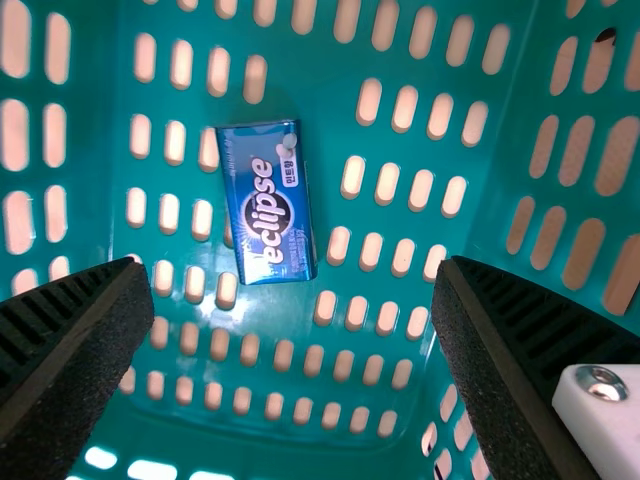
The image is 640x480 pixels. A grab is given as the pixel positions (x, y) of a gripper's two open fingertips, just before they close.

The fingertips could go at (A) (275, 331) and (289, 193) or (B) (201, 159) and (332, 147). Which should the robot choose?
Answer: B

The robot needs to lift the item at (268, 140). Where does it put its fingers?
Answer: [[212, 206], [333, 194]]

